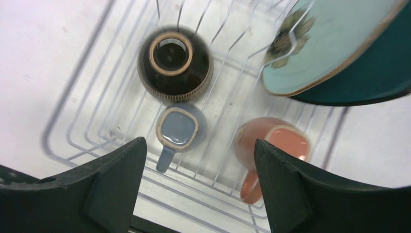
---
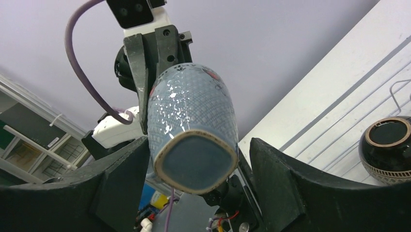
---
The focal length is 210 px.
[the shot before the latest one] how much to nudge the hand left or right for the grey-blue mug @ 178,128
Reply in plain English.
25mm left, more or less.
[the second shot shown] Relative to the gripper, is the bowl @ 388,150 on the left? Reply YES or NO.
NO
